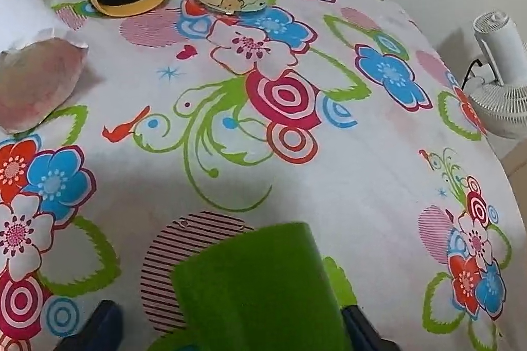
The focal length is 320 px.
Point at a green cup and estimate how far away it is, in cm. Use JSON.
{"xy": [257, 300], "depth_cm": 8.6}
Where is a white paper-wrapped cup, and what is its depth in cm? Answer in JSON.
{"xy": [20, 59], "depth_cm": 10.2}
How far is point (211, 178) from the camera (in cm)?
15.3
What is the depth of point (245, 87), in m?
0.185
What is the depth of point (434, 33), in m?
0.539
